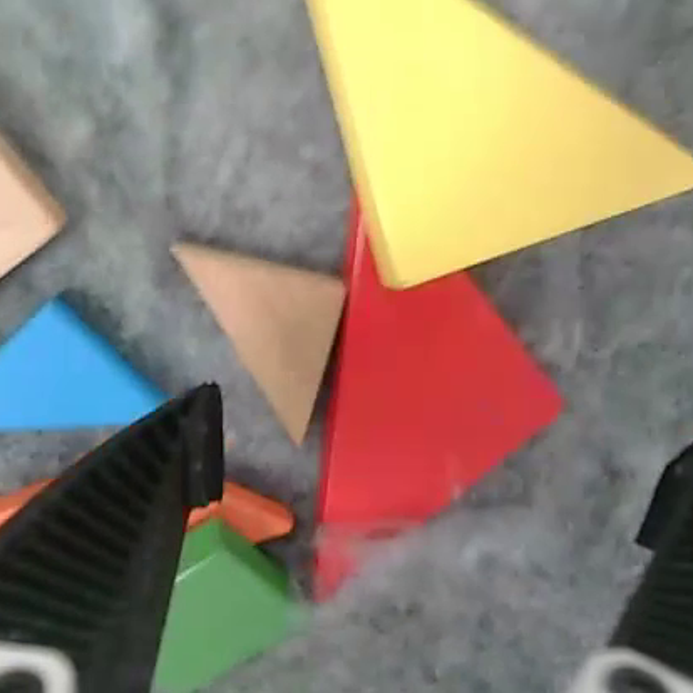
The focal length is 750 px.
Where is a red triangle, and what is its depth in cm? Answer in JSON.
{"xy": [422, 394], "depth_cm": 15.5}
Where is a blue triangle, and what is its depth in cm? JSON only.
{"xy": [47, 375], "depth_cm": 14.3}
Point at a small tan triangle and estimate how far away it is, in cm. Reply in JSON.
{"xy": [272, 317], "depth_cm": 14.8}
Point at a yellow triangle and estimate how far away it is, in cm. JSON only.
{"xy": [464, 124], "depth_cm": 13.8}
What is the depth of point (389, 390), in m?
0.15
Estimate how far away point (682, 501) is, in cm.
10.1
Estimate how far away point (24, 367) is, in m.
0.14
